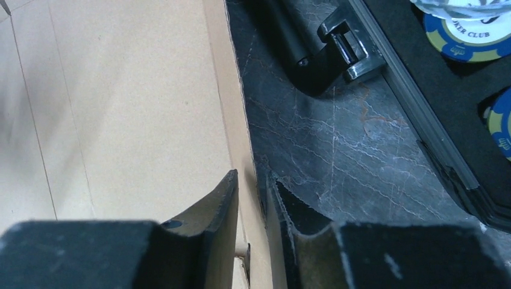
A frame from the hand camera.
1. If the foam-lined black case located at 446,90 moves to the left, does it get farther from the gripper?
Nope.
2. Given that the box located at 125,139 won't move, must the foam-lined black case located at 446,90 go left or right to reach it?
left
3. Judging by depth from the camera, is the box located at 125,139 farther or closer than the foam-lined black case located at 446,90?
farther
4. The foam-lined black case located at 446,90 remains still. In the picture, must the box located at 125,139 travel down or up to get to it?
up
